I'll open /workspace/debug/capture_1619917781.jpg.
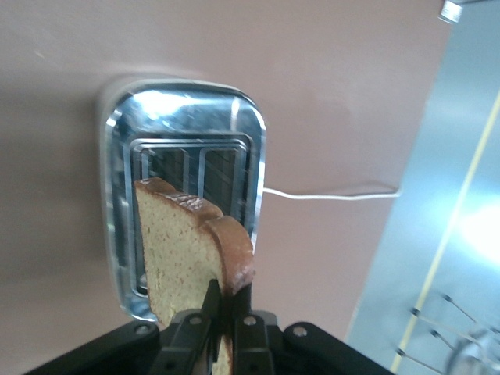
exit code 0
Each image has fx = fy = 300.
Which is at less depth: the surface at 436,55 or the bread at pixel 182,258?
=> the bread at pixel 182,258
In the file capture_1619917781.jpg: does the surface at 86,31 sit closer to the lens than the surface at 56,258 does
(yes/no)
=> yes
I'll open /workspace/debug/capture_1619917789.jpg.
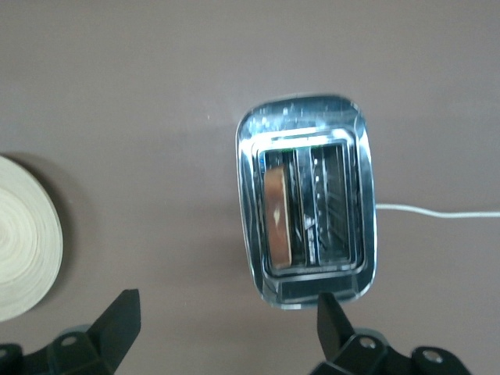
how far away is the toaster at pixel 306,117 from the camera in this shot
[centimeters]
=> 33.7cm
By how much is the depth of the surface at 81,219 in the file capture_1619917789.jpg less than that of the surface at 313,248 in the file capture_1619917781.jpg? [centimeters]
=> 12.9cm
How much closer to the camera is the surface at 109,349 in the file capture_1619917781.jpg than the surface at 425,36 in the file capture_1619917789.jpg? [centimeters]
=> 39.7cm
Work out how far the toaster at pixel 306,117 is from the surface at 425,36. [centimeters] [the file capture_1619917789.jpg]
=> 32.7cm
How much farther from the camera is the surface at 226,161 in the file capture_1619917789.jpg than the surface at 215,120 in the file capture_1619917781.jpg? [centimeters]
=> 24.9cm
